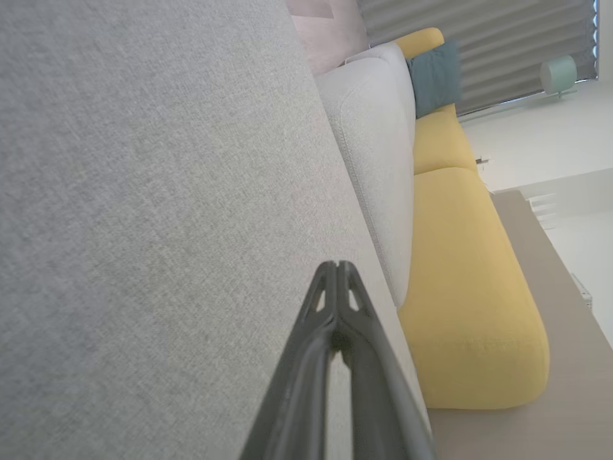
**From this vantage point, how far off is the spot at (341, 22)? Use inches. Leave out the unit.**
89.2

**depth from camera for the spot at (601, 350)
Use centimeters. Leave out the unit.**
81.0

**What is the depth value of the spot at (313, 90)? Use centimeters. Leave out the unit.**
37.4

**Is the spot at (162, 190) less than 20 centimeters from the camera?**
yep

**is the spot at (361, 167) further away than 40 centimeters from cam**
yep

